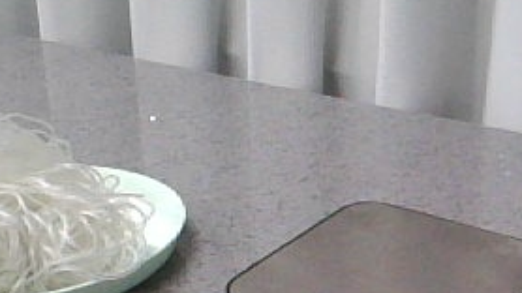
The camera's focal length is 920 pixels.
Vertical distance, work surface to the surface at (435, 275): 37 millimetres
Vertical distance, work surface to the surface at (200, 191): 0 millimetres
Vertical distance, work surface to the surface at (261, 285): 38 millimetres
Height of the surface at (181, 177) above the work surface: 0 millimetres
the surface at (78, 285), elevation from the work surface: 20 millimetres
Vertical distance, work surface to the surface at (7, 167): 70 millimetres
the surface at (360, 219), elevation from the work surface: 39 millimetres
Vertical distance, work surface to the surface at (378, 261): 38 millimetres
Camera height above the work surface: 266 millimetres
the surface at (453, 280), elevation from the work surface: 37 millimetres
